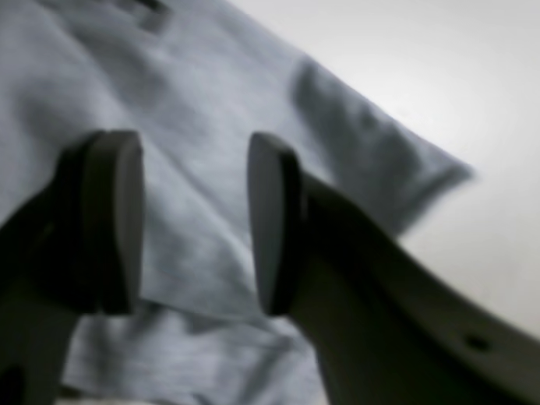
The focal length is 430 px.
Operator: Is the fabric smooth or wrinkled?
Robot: Somewhat wrinkled, with visible creases
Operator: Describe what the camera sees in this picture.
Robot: A blurry close-up shows a grey-blue piece of fabric lying on a pale, plain surface. Two dark gripper fingers reach into the view from the bottom and left, in front of the cloth.
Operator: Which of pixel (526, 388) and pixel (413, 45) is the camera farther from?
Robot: Pixel (413, 45)
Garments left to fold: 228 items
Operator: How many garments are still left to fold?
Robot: There are 228 items left to fold.
